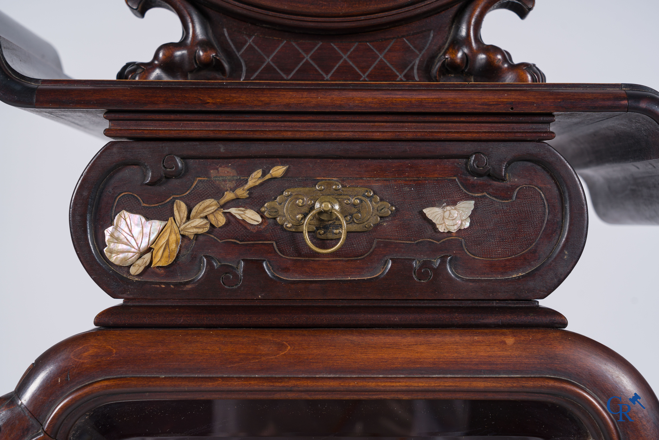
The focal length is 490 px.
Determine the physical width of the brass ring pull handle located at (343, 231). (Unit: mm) 28 millimeters
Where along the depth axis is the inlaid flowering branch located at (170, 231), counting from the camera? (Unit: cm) 31.2 centimeters
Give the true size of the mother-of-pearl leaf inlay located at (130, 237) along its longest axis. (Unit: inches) 1.6 inches
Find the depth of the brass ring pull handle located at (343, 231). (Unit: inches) 11.7 inches
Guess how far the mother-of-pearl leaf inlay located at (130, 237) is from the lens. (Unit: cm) 31.1 centimeters
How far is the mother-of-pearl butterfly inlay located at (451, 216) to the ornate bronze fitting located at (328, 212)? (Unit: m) 0.079 meters
